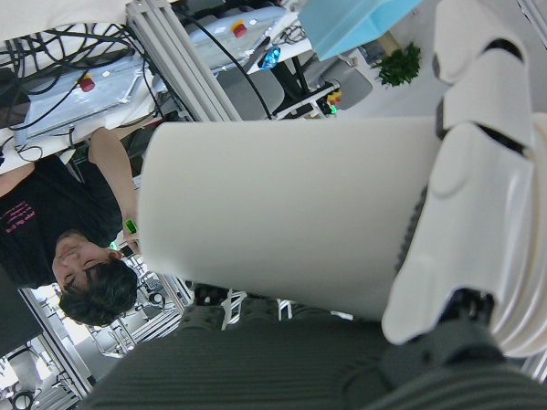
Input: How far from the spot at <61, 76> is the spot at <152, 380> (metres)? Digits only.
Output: 0.751
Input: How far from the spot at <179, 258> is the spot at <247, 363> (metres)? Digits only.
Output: 0.049
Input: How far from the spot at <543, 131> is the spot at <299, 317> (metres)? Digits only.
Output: 0.094
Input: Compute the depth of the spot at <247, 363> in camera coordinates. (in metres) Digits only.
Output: 0.099
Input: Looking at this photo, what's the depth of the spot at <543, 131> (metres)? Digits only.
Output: 0.103
